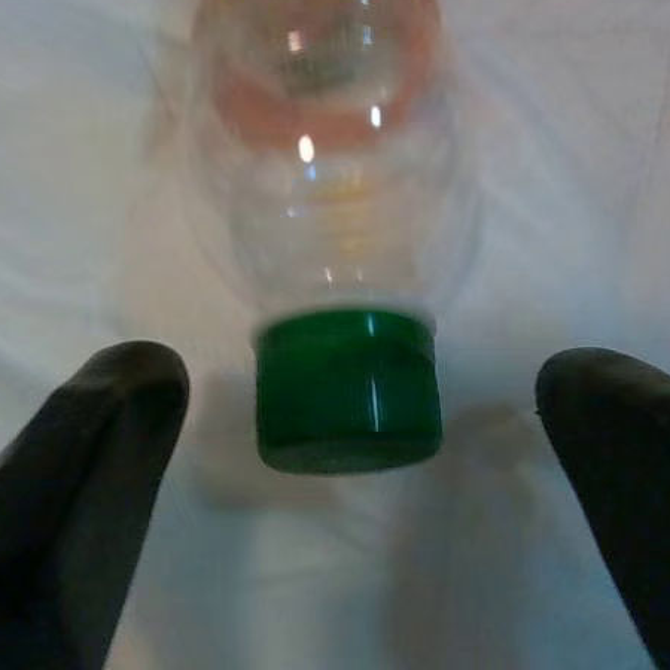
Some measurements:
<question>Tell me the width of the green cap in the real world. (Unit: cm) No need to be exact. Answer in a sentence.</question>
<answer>The span of the green cap from edge to edge is 3 cm.</answer>
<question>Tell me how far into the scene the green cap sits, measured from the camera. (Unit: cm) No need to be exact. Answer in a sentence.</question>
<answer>In camera coordinates, the green cap has a depth of 10 cm.</answer>
